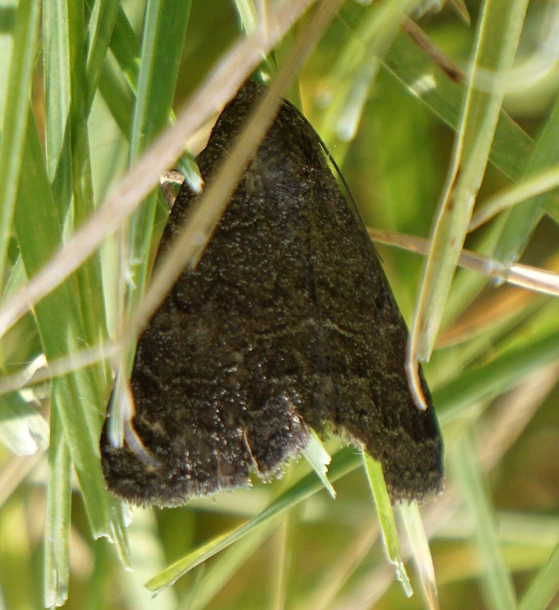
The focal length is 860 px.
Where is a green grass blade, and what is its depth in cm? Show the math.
Location: (60, 333)
Opposite edges: (30, 123), (103, 535)
Apparent size = √((103 - 30)² + (535 - 123)²) = 418 px
True size ≈ 1.4 cm
Distance = focal length · true size / apparent size = 860 · 1.4 / 418 = 2.9 cm
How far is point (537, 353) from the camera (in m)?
0.031
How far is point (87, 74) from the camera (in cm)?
2.9
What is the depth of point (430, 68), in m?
0.031
